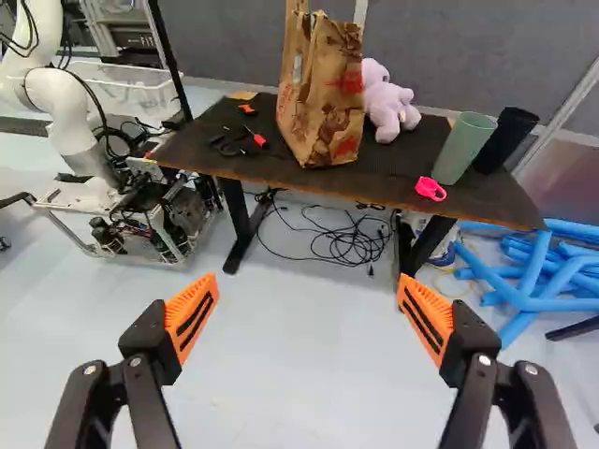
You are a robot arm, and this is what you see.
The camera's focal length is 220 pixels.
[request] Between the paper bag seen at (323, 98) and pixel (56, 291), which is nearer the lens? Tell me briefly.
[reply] The paper bag seen at (323, 98), I think.
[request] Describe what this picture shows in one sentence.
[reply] An open gripper with orange fingers faces a dark-topped table holding a paper bag, a soft toy and two cups, with a white robot arm to the left and blue tubes on the floor to the right.
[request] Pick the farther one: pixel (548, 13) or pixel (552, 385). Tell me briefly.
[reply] Pixel (548, 13) is the more distant one.
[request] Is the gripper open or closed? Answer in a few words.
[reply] It is open.
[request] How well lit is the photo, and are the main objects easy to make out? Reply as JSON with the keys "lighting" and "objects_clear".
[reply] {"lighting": "bright", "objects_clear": true}
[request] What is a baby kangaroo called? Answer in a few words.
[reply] A joey.
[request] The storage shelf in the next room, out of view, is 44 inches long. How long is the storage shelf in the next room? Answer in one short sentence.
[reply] The storage shelf is 44 inches long.
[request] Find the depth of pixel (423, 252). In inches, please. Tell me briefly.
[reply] Its depth is about 40.2 inches.
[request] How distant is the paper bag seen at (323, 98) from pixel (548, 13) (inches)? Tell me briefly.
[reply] Best guess: 37.6 inches.
